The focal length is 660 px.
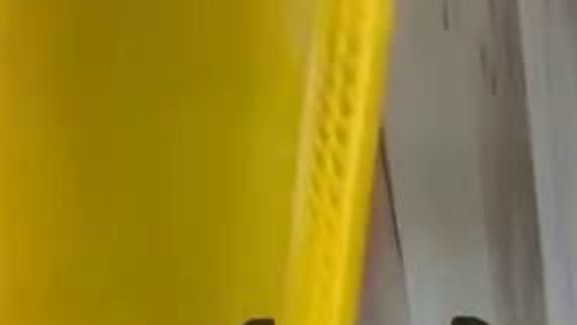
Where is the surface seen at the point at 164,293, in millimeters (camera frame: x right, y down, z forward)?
(-38, 40, 198)

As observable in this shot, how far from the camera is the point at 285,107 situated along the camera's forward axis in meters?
0.194

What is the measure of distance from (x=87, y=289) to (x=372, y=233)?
0.291 feet

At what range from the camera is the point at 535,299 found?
0.661 feet

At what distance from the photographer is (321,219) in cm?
18.8

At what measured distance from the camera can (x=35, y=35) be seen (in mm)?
194

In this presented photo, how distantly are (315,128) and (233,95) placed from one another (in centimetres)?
2.6

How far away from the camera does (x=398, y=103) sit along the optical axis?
0.648 feet

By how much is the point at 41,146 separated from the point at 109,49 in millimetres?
35

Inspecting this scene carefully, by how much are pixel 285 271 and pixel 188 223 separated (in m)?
0.033

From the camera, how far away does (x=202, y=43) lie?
0.637 ft

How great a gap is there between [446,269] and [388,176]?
0.035m

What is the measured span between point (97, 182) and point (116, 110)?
0.073 feet

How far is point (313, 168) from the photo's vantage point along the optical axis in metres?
0.194

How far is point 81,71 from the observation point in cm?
19.5

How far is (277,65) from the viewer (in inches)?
7.62

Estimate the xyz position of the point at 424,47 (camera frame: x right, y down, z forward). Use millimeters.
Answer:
(40, -33, 196)

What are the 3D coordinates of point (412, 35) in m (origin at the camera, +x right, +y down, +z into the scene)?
(0.037, -0.037, 0.196)
